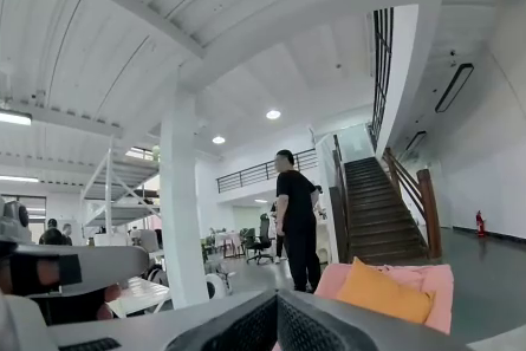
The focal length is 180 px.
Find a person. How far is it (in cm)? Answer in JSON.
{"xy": [292, 218], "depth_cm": 184.8}
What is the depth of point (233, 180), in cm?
827.1
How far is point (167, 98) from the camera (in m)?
1.48
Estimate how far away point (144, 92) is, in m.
1.68
